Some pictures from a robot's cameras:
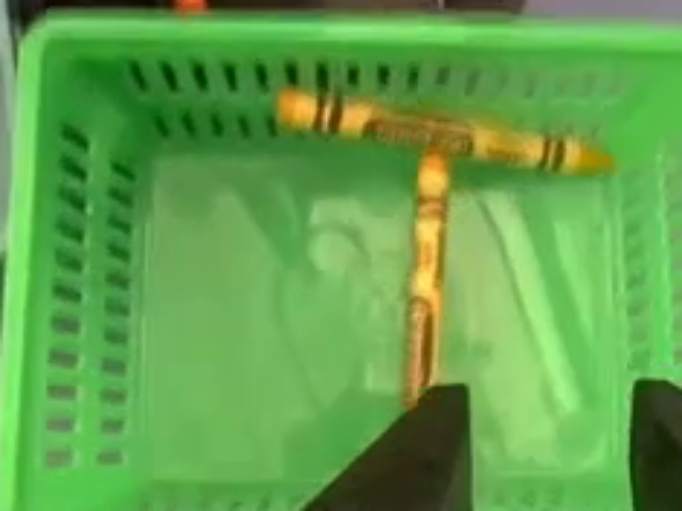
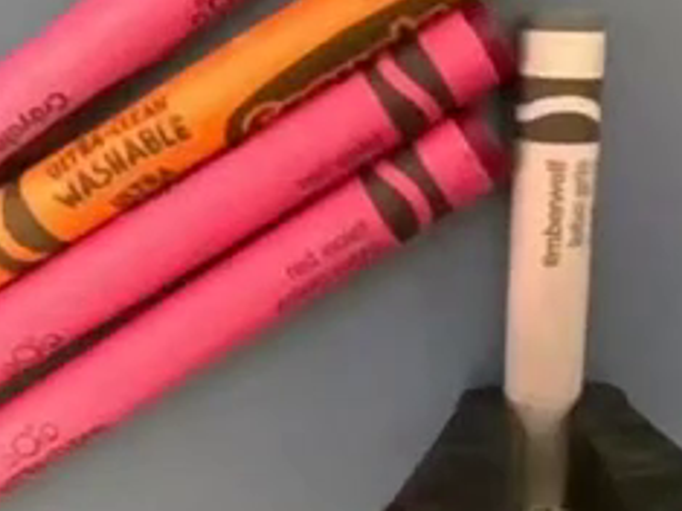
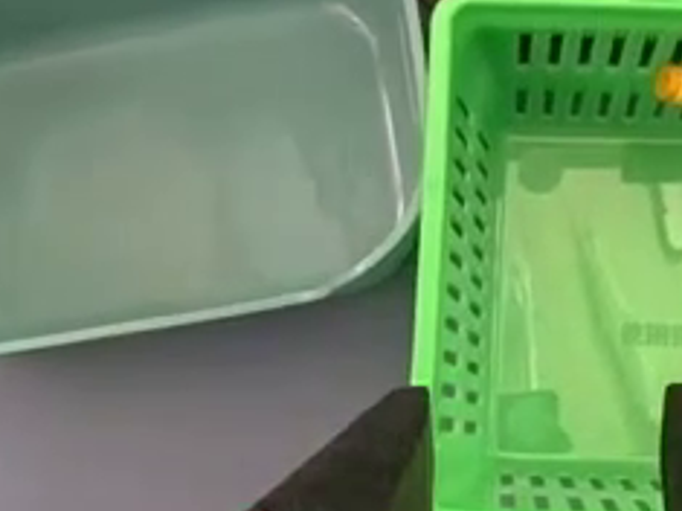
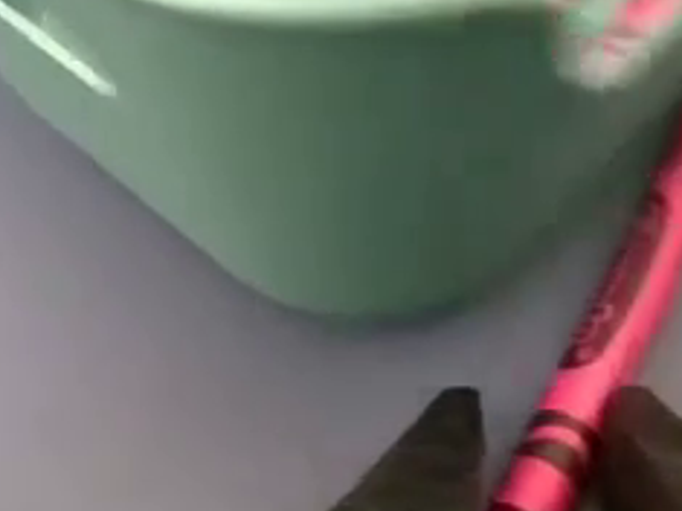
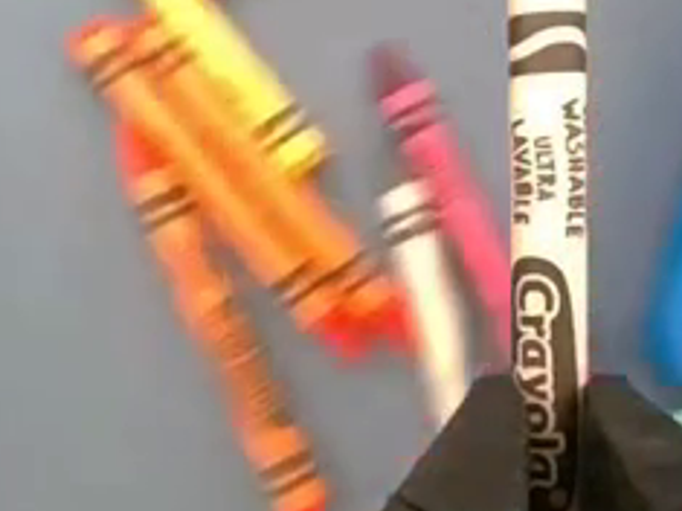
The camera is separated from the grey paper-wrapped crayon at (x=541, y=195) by 9.9 cm.
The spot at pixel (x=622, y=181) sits 21.6 cm from the camera.
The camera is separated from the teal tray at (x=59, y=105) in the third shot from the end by 27.9 cm.
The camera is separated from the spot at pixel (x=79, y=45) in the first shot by 21.1 cm.
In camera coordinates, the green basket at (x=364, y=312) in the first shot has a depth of 25.1 cm.
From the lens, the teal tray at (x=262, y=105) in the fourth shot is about 7.0 cm away.
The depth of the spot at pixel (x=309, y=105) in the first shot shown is 22.3 cm.
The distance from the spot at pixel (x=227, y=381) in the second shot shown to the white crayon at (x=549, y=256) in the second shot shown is 3.9 cm.
